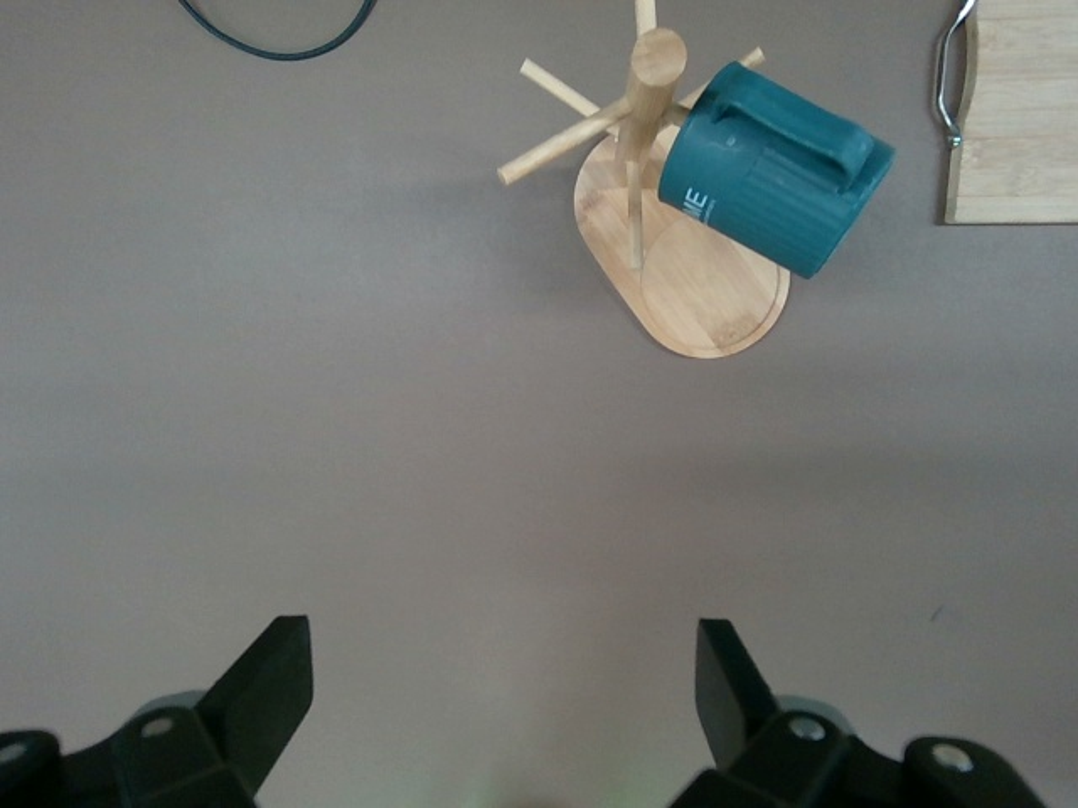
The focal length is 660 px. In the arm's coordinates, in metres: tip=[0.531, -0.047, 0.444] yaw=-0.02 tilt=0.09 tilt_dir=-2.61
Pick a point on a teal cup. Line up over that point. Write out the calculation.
Teal cup: at (777, 172)
Going straight down, the gripper lands at: (571, 412)
Gap right in the image ≈ 0.111 m
Gap up in the image ≈ 0.153 m
Image right, in the arm's axes = (cos(yaw), sin(yaw)) = (cos(-0.02), sin(-0.02)) = (1.000, -0.020)
Image up, in the arm's axes = (-sin(yaw), cos(yaw)) = (0.020, 1.000)
Move = gap right · image right + gap up · image up = 0.111 · (1.000, -0.020) + 0.153 · (0.020, 1.000) = (0.114, 0.151) m
Target = tip + move = (0.531, -0.047) + (0.114, 0.151) = (0.645, 0.104) m
Distance to move = √(0.114² + 0.151²) = 0.189 m
Lined up before moving (within 0.02 m)? 0.189 ≥ 0.02, so no
